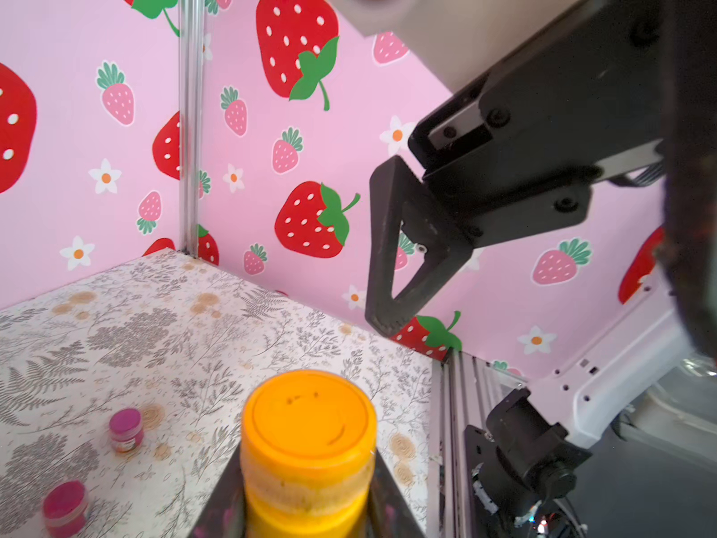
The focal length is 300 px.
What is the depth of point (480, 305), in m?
0.598
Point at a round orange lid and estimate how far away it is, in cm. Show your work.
Location: (308, 414)
Edge pixels: (242, 428), (376, 428)
Span in pixels = 376 - 242 = 134 px
True span ≈ 3.0 cm
Depth = focal length · true span / span in pixels = 300 · 3.0 / 134 = 6.7 cm
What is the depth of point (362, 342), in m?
0.611
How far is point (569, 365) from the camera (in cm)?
33.6
